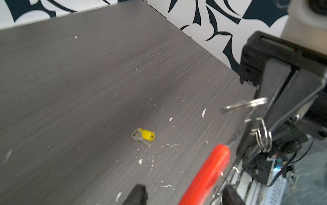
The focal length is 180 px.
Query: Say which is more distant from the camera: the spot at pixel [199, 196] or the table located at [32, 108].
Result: the table located at [32, 108]
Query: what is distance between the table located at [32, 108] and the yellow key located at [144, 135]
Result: 25.0 centimeters
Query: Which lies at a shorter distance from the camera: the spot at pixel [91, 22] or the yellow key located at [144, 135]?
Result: the yellow key located at [144, 135]
